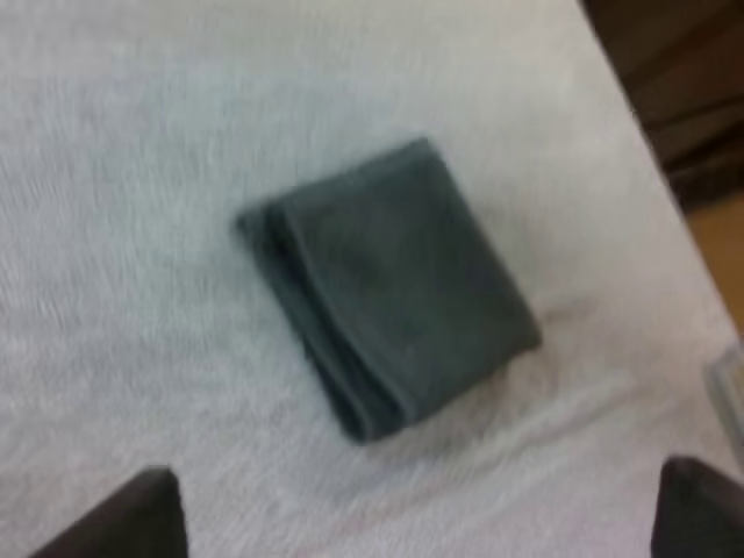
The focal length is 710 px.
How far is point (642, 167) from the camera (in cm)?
61.0
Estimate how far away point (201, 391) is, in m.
0.31
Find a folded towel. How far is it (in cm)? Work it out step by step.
Pixel: (390, 285)
Edges: (335, 177), (451, 398)
Size in the image = √((451 − 335)² + (398 − 177)²) = 250 px
Physical size ≈ 13.9 cm
Distance from the camera = focal length × physical size / size in the image = 710 × 13.9 / 250 = 39.5 cm
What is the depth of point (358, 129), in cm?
42.6
